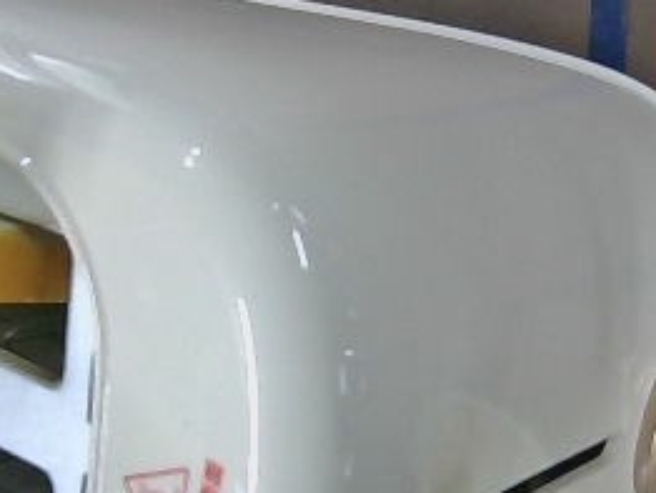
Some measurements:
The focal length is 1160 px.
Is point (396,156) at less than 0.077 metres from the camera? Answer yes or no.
No
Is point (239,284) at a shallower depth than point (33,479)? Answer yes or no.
Yes
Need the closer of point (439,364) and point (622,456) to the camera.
Point (439,364)
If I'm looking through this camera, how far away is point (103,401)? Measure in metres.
0.180 metres
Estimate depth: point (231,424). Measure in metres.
0.162 metres
